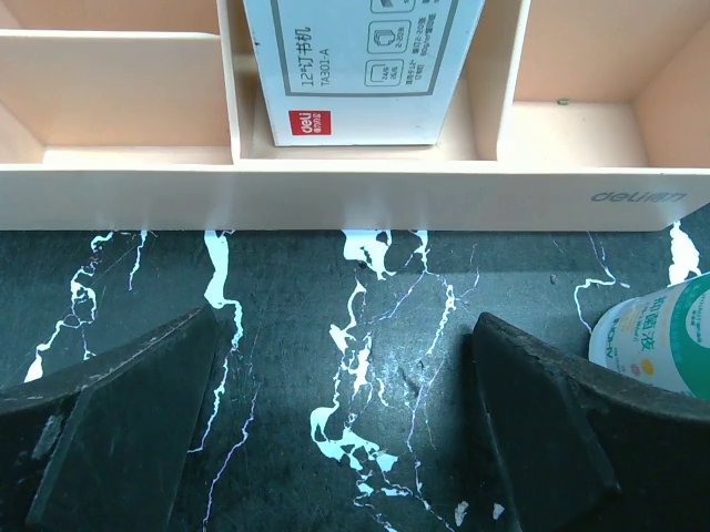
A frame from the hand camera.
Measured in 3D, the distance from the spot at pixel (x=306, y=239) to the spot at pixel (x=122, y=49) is 8 centimeters.
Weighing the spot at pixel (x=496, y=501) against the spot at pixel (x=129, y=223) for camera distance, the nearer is the spot at pixel (x=496, y=501).
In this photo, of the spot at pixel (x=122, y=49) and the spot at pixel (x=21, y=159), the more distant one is the spot at pixel (x=21, y=159).
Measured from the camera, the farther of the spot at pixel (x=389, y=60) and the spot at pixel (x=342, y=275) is the spot at pixel (x=342, y=275).
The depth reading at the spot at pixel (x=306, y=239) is 17 centimeters.
